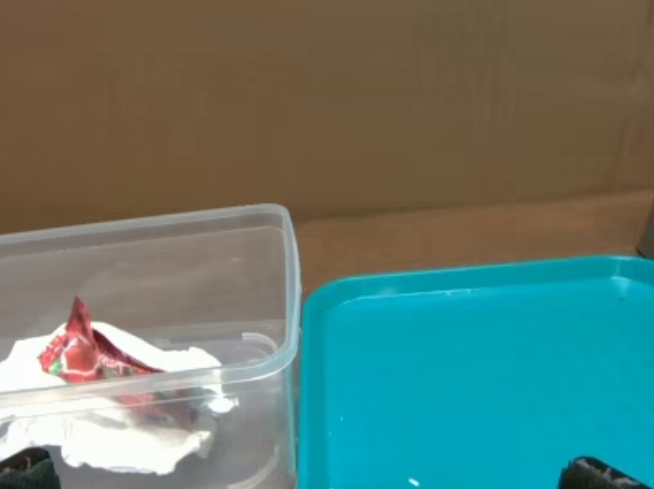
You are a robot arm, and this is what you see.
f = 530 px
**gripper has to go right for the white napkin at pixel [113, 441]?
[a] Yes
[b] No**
b

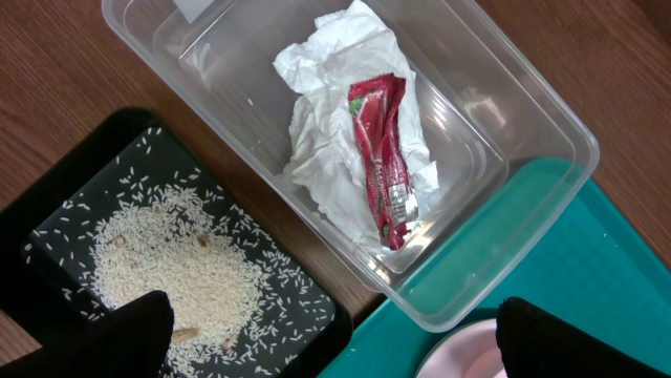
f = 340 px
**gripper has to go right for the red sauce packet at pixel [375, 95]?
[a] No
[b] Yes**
b

